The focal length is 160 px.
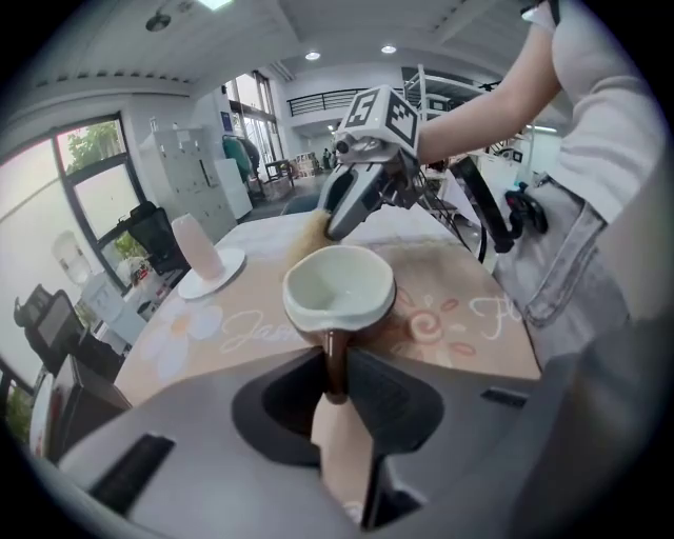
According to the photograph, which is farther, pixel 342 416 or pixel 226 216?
pixel 226 216

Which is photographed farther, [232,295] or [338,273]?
[232,295]

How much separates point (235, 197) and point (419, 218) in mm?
2811

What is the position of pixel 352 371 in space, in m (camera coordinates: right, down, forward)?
(0.012, 0.067, 0.094)

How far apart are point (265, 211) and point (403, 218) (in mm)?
2666

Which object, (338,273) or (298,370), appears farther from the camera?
(338,273)

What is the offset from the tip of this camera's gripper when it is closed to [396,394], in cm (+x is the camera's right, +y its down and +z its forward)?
(2.1, 0.4, -5.1)

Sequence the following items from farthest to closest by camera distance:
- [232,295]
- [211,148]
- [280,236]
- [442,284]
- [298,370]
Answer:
[211,148] > [280,236] > [232,295] > [442,284] > [298,370]

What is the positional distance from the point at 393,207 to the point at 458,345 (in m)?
0.383

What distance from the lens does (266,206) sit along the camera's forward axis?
8.772 ft

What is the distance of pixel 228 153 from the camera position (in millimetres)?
2040

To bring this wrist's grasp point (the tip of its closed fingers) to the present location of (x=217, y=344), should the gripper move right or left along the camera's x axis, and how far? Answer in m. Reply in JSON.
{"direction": "left", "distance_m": 0.152}

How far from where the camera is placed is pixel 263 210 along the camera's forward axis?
256.7 cm

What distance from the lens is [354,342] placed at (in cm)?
11.2

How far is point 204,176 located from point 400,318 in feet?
8.705

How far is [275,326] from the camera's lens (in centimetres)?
17.5

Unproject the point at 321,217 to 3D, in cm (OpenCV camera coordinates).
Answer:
(-1.4, -5.9, 17.6)

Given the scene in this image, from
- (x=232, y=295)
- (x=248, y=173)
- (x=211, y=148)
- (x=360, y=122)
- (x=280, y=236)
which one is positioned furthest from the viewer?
(x=248, y=173)

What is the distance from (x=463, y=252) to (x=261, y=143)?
494.7 centimetres

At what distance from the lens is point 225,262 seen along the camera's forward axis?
302 millimetres

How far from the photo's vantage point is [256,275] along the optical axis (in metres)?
0.259

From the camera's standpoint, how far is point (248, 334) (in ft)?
0.559

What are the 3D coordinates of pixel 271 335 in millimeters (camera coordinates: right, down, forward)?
(-72, 76, 167)

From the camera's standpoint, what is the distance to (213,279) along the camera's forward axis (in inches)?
10.40

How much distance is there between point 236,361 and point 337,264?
6.04 inches

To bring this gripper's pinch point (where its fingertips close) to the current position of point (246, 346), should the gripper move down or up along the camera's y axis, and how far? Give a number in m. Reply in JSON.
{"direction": "down", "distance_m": 0.035}

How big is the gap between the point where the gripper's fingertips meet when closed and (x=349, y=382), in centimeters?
2.9
